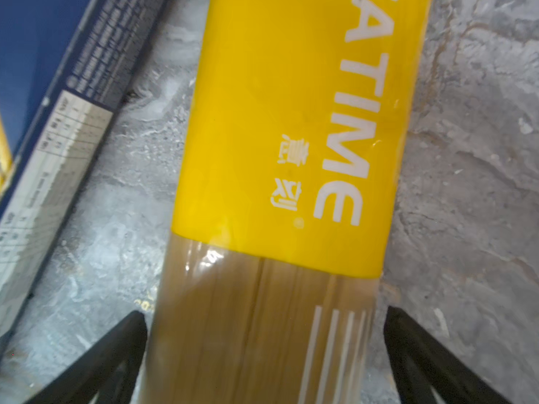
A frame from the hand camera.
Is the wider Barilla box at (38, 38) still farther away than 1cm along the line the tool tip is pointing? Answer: Yep.
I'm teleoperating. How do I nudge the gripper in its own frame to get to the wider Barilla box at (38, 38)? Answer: Left by 6.9cm; up by 9.2cm; forward by 2.1cm.
